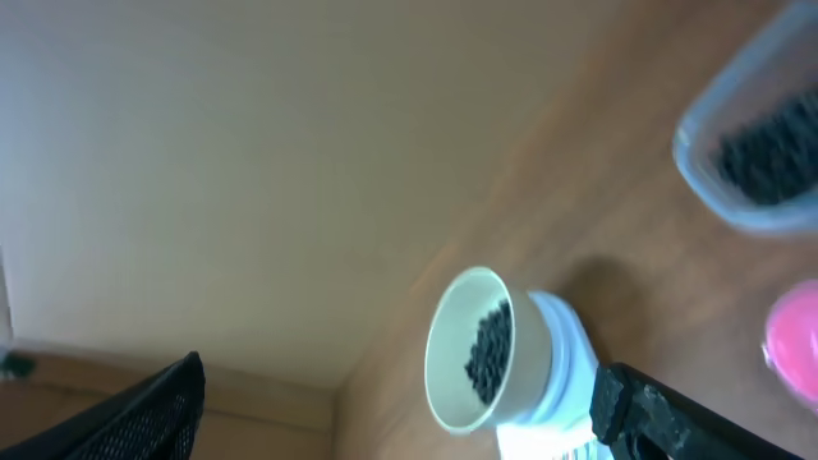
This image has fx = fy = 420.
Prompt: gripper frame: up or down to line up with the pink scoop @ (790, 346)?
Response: Down.

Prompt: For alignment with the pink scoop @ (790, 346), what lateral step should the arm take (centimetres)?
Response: Right 22.1cm.

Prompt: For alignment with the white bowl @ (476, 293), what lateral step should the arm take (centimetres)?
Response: Right 8.2cm.

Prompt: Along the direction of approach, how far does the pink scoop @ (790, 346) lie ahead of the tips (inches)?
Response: Approximately 4.6in.

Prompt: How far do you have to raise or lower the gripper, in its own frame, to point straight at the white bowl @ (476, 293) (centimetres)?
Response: Down 20.1cm.

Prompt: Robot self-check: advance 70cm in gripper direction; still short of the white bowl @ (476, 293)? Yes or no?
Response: No.

